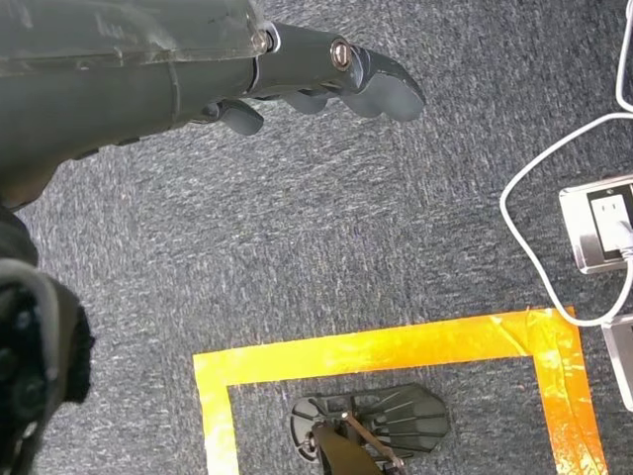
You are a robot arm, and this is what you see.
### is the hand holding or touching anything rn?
No, the robotic hand looks empty and isn't visibly touching anything.

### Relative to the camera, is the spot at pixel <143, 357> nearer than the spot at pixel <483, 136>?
Nope

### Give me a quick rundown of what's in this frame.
A dark robotic hand reaches in from the upper left over a grey speckled carpet. Below it, orange tape marks out a corner area around a black base or foot-like part. On the right, a white cable is plugged into a floor outlet with a metal frame.

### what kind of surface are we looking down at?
It's a floor covered in dark grey speckled carpet.

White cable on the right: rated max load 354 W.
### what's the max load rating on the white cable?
The white cable is rated for a max load of 354 W.

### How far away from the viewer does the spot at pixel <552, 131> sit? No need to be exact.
I'd say 536 mm.

